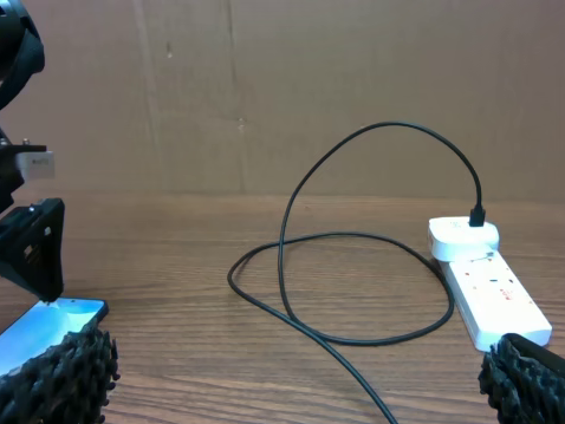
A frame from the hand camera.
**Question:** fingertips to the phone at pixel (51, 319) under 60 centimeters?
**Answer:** yes

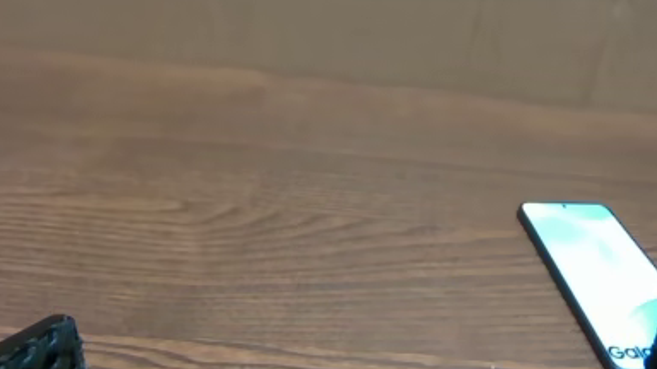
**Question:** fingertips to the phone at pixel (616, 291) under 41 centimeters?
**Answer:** yes

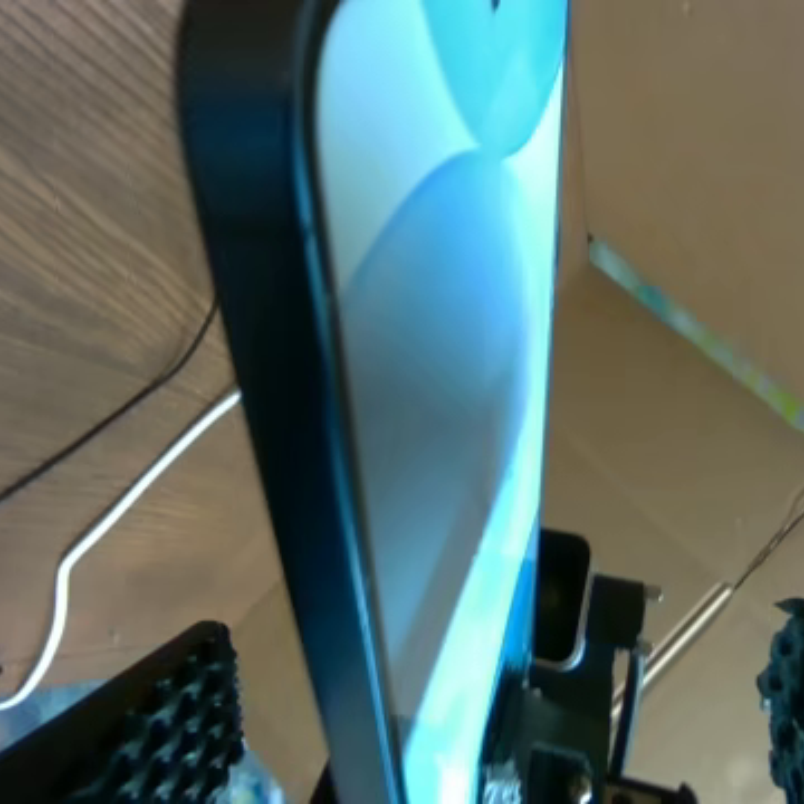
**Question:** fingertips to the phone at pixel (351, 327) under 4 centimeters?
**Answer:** no

